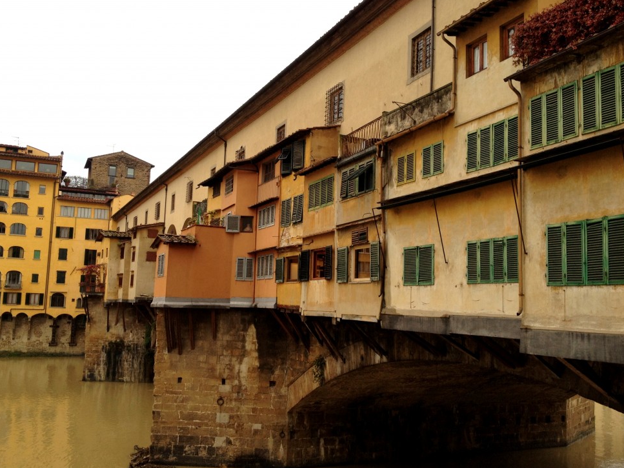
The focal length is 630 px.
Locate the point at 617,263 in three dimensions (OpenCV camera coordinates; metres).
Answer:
(4.02, 0.39, 8.30)

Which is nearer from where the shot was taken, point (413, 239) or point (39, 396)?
point (413, 239)

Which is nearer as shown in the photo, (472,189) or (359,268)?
(472,189)

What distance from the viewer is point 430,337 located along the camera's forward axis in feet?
46.5

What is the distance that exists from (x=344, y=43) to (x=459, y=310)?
1069cm

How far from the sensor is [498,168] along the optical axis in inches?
415

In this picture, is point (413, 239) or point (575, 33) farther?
point (413, 239)

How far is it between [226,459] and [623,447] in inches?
663

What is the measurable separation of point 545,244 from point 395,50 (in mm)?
8884

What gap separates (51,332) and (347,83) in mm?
48190

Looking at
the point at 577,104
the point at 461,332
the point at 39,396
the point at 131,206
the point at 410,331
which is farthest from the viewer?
the point at 131,206

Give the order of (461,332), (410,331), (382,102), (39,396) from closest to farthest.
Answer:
(461,332) → (410,331) → (382,102) → (39,396)

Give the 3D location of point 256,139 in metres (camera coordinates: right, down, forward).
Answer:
(-2.28, -3.90, 25.82)

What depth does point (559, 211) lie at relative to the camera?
915 cm

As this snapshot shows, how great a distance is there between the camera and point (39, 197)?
59.0 metres

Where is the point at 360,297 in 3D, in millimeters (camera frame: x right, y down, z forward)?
(1127, 1488, 14668)

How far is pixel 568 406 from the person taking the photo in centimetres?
2627

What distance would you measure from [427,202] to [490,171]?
75.1 inches

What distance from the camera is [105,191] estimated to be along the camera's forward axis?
63098 mm

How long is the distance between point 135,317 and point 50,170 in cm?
2476

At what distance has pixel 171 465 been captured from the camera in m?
20.5

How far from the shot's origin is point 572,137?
8898 mm

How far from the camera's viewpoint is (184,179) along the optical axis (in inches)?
1427
